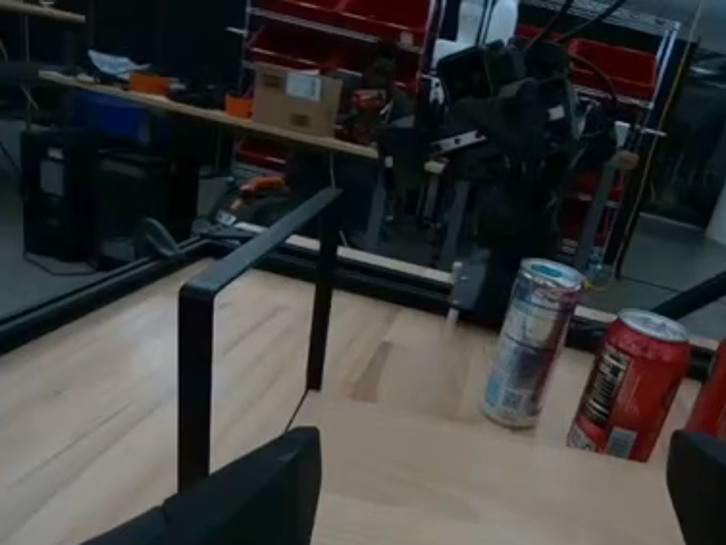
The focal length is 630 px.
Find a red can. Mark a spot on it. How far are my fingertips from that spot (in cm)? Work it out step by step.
Where the fingertips would meet: pixel (500, 461), depth ≈ 11.0 cm
Red can: pixel (638, 374), depth ≈ 45.2 cm
Forward = object depth - fingertip depth = 45.2 - 11.0 = 34.2 cm
Right of the fingertips ≈ 13.2 cm
Down from the fingertips ≈ -0.3 cm
Distance = sqrt(forward^2 + right^2 + down^2) = sqrt(34.2^2 + 13.2^2 + (-0.3)^2) = 36.7 cm
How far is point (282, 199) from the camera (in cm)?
233.2
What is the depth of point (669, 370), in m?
0.45
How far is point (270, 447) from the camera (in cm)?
9.5
